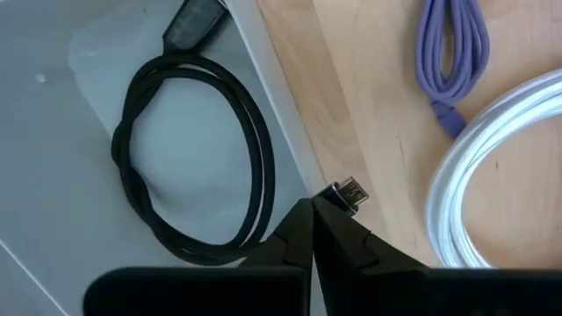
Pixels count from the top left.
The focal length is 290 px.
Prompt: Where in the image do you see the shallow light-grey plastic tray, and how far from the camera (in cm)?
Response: (53, 203), 16.1 cm

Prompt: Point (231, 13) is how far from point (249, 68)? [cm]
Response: Roughly 2.8 cm.

